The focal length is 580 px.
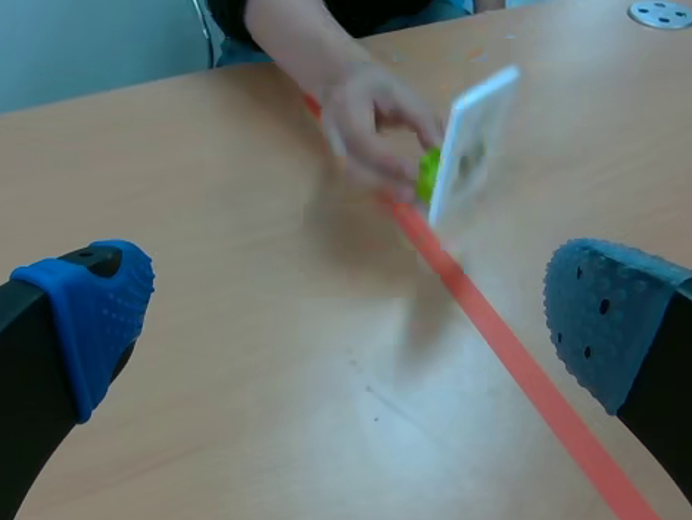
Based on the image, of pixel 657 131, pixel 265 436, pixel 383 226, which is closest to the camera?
pixel 265 436

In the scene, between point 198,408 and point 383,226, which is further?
point 383,226

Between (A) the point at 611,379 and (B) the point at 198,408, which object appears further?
(B) the point at 198,408

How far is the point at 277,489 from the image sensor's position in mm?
318

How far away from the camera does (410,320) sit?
0.400 metres

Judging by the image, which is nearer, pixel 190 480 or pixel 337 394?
pixel 190 480

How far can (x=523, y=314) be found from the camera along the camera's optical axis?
0.407 meters

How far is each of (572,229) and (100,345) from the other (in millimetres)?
429

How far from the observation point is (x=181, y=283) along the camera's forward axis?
0.415m

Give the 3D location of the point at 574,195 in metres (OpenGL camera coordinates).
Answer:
(0.190, 0.055, -0.495)

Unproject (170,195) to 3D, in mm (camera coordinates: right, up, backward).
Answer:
(-150, 55, -481)

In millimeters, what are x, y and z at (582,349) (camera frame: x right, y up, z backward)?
(44, -17, -112)

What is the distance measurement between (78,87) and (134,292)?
40.72 inches

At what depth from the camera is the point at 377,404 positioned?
35.6cm

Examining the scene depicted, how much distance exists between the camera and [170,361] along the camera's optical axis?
14.59 inches

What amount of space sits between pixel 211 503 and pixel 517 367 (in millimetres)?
203

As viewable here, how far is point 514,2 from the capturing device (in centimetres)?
198.0

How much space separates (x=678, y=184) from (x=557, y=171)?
9.9 cm

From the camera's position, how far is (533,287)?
423mm

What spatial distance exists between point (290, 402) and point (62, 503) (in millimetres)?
137

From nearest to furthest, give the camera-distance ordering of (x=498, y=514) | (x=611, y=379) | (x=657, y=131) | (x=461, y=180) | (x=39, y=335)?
(x=39, y=335) → (x=611, y=379) → (x=498, y=514) → (x=461, y=180) → (x=657, y=131)

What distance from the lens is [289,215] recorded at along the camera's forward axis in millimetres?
468

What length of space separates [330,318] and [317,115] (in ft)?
0.818
